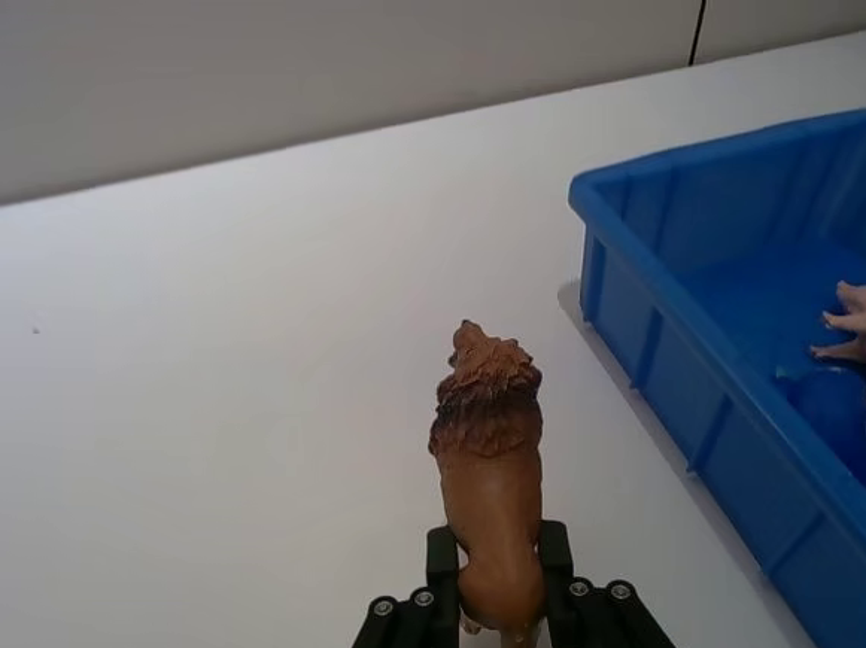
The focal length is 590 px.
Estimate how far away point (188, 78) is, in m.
0.375
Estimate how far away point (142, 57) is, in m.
0.358
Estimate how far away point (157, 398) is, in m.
0.267
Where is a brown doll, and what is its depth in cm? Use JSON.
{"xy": [488, 425], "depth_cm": 16.3}
